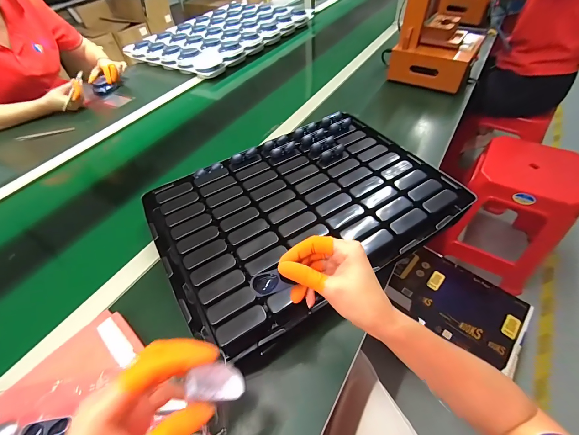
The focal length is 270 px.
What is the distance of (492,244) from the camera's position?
1.339m

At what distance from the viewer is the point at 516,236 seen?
130.3 cm

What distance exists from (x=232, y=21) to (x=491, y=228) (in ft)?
4.980

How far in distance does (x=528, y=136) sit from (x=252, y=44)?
119.9 cm

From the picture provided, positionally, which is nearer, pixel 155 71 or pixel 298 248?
pixel 298 248

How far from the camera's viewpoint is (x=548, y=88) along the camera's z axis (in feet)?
3.439

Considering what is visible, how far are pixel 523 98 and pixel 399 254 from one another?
119.6 centimetres

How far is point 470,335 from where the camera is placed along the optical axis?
2.869 ft

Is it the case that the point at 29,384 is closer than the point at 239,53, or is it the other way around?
the point at 29,384

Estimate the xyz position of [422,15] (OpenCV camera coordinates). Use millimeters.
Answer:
(338, -513, 699)

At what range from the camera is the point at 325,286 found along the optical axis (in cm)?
25.8

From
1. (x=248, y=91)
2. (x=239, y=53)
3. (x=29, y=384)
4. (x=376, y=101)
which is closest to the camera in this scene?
(x=29, y=384)

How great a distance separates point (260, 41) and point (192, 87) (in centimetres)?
34.7

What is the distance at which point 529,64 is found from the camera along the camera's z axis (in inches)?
39.50

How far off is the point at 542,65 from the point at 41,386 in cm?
156.7

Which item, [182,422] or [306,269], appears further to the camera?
[306,269]

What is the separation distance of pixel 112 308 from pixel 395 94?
2.768 feet

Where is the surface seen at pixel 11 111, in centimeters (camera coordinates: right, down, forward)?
(-81.0, -30.9, 80.0)

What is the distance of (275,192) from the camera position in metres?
0.485

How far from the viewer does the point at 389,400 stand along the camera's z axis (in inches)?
20.04

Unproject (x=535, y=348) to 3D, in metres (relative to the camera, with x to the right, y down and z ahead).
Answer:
(0.903, 0.481, 1.007)

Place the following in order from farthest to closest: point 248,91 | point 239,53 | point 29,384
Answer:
point 248,91 > point 239,53 > point 29,384

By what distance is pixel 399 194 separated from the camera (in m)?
0.461
